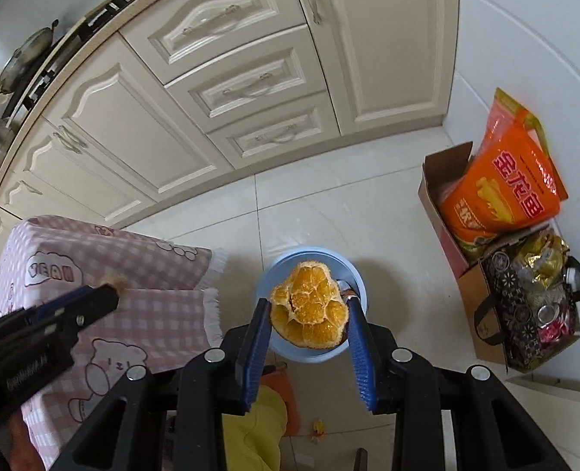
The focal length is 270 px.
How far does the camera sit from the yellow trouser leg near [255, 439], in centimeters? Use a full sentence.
The distance between the lens and the yellow trouser leg near [255, 439] is 32.2 centimeters.

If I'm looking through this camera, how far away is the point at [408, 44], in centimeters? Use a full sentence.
From the lens, the point at [408, 44] is about 53.5 centimeters away.

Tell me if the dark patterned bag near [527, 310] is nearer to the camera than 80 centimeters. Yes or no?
Yes

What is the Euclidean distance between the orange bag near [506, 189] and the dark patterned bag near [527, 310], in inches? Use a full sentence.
The real-world distance between the orange bag near [506, 189] and the dark patterned bag near [527, 310] is approximately 10.8 inches.

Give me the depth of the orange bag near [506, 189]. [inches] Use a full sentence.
The camera is separated from the orange bag near [506, 189] by 17.7 inches.

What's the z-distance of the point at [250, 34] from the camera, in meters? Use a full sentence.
The estimated depth of the point at [250, 34] from the camera is 0.498 meters.

